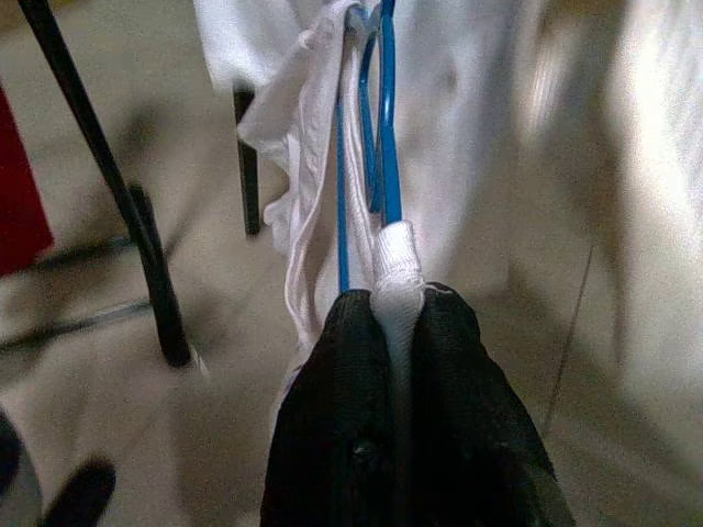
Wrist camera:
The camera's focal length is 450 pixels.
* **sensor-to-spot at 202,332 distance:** 79.4 centimeters
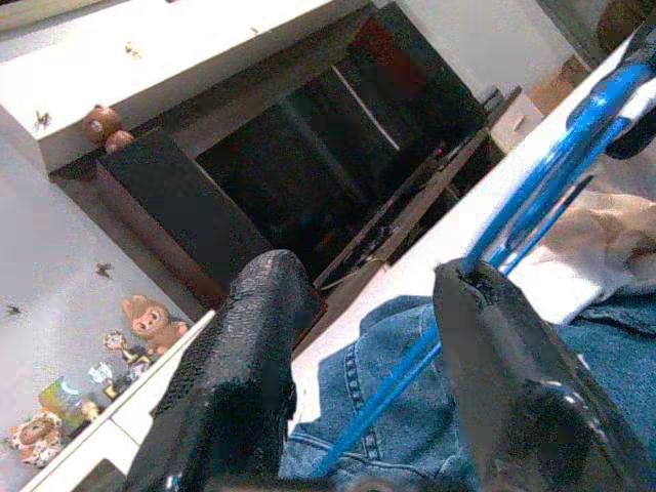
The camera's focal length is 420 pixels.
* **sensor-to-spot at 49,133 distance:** 135.5 centimeters
